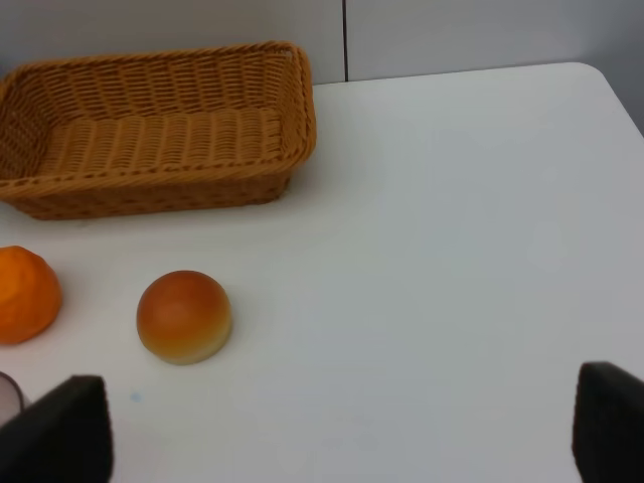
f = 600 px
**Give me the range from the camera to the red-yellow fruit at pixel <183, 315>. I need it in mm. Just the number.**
405

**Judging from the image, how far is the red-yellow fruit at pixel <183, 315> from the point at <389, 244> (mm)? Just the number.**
183

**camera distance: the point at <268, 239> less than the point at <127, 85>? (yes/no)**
yes

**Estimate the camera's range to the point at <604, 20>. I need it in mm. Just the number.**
641

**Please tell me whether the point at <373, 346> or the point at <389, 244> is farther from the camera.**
point at <389, 244>

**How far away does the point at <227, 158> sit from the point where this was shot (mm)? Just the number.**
574

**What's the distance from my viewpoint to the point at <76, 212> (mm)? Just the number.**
526

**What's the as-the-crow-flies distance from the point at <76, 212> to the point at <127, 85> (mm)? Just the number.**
156

